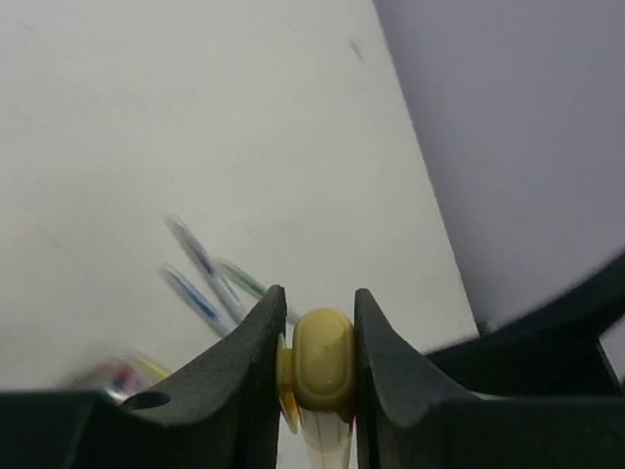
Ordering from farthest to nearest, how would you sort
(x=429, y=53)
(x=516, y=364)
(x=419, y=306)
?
(x=429, y=53)
(x=419, y=306)
(x=516, y=364)

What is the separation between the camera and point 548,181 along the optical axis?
28.54 inches

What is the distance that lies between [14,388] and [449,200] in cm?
65.9

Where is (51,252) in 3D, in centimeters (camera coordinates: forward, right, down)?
(31.4, -15.2, 1.1)

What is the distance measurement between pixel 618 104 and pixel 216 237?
0.561m

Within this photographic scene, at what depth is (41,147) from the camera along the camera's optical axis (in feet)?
1.059

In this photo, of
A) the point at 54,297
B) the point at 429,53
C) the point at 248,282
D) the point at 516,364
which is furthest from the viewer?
the point at 429,53

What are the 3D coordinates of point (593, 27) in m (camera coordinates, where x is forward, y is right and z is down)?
(0.657, 0.365, -0.269)

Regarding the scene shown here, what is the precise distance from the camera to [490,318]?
2.671 ft

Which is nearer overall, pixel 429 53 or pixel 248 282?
pixel 248 282

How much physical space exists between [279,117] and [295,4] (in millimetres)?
153

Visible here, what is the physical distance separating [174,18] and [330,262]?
0.845ft

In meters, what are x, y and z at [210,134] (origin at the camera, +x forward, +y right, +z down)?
(0.435, -0.082, -0.082)

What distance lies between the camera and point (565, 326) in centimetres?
24.0

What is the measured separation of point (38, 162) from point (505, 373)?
0.287 m

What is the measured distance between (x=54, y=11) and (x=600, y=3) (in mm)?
632

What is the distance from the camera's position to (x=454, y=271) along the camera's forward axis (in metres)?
0.755

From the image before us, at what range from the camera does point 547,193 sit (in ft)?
2.393

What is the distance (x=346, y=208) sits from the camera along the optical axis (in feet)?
1.859

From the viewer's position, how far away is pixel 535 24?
0.695m

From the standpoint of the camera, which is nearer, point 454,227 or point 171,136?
point 171,136

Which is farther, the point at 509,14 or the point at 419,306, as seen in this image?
the point at 509,14

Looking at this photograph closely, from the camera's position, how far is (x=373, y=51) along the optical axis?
696 mm
